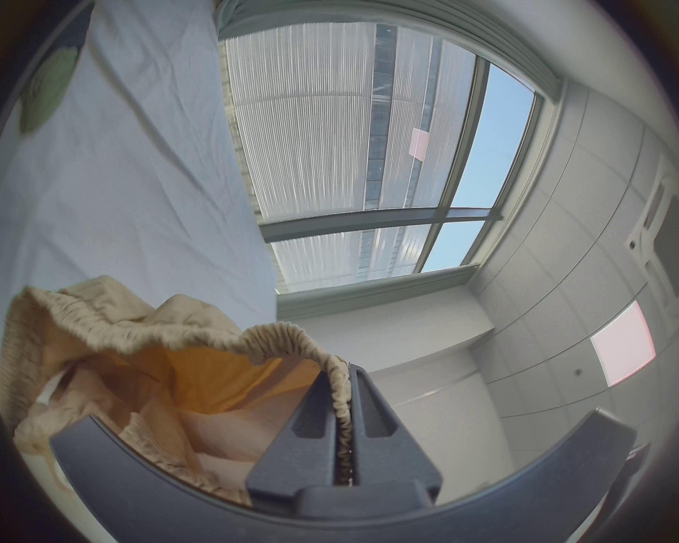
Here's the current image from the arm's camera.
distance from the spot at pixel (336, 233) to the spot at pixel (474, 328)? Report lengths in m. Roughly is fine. The distance separating the spot at pixel (336, 233) and the spot at pixel (474, 328) is roughly 2.2 m.
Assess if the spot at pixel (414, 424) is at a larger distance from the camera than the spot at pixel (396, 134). Yes.
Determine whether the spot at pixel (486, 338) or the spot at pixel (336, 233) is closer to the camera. Measured from the camera, the closer of the spot at pixel (486, 338) and the spot at pixel (336, 233) is the spot at pixel (336, 233).
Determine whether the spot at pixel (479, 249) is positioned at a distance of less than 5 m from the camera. Yes.
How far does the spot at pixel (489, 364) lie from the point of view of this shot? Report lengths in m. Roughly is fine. The spot at pixel (489, 364) is at a depth of 2.0 m.
